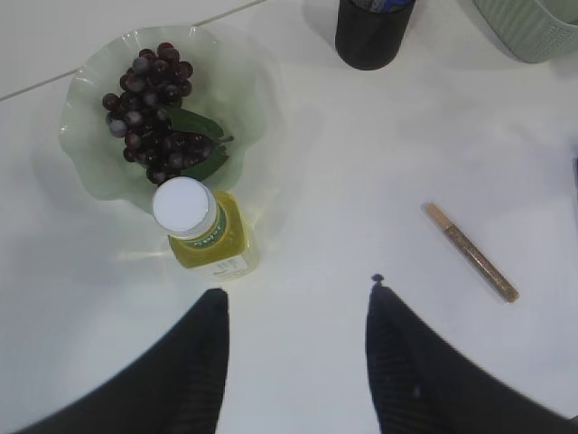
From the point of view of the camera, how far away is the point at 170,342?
0.09 meters

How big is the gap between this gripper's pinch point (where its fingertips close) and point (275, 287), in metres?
0.36

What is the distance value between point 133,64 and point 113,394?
0.46 metres

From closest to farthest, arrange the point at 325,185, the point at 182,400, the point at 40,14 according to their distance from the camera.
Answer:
1. the point at 182,400
2. the point at 325,185
3. the point at 40,14

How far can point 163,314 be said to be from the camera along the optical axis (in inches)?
18.71

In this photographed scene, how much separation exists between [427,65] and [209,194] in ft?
1.22

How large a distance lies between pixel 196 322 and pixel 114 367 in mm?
424

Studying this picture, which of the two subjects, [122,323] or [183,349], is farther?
[122,323]

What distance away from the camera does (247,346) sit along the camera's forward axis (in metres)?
0.46

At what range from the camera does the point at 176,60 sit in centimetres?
48.1

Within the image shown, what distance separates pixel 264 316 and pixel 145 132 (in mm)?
232

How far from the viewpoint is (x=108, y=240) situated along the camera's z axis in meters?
0.50

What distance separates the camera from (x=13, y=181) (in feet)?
1.71

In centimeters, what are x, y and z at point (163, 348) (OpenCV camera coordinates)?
(-2.5, 2.8, 8.7)

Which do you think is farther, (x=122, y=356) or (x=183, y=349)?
(x=122, y=356)

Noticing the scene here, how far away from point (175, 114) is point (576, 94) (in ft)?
1.52

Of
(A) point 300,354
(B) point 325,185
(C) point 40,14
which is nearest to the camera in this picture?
(A) point 300,354

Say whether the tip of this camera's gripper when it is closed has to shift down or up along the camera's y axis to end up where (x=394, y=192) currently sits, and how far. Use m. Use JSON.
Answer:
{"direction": "up", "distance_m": 0.043}

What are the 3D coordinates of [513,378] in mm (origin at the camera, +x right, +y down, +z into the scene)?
(224, 176, 449)

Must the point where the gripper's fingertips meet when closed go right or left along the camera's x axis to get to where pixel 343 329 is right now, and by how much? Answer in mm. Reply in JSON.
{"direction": "right", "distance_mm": 54}

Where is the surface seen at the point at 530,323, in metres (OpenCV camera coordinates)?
(0.249, 0.125, 0.462)

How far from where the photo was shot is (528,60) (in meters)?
0.54

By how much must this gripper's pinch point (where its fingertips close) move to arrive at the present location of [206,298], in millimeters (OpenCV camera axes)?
(-23, -7, -9)

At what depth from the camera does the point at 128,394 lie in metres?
0.07

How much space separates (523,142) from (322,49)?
0.26 m

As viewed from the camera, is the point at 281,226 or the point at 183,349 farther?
the point at 281,226

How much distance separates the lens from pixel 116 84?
0.51 meters
